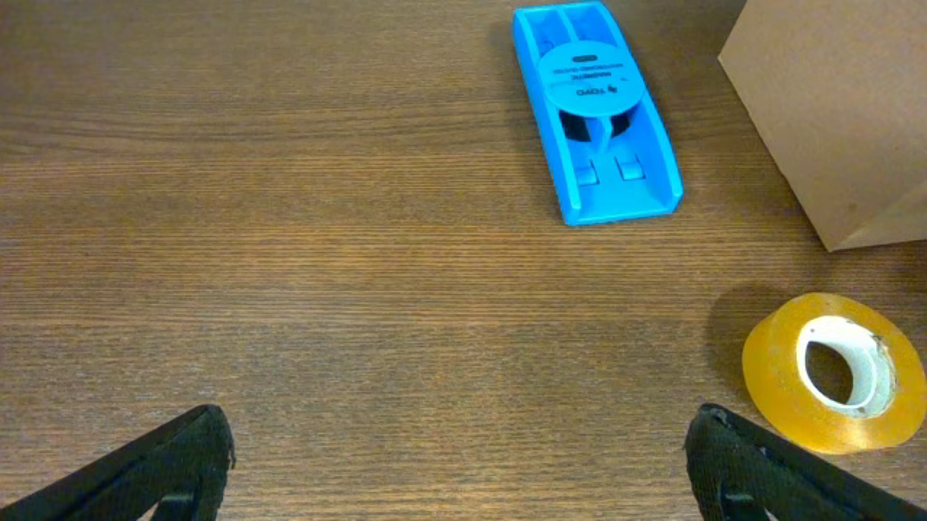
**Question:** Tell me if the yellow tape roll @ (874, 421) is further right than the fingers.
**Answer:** Yes.

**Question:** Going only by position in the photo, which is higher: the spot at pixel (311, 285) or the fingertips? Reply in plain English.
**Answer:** In the photo, the spot at pixel (311, 285) appears higher than the fingertips.

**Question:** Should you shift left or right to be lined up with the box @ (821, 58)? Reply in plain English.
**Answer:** Confirmed: right.

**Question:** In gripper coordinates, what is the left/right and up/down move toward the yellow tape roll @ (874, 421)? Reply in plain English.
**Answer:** It's 14.1cm right and 4.7cm down in the gripper's frame.

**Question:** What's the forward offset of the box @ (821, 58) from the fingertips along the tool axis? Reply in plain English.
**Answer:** 14.4cm or so.

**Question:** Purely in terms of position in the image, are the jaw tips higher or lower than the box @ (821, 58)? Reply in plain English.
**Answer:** In the image, the jaw tips appear lower than the box @ (821, 58).

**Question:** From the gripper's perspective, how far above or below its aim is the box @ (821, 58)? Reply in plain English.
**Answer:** Nudge it 6.3cm up.

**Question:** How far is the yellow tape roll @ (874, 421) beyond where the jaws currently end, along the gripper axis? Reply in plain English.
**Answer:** 4.8cm or so.

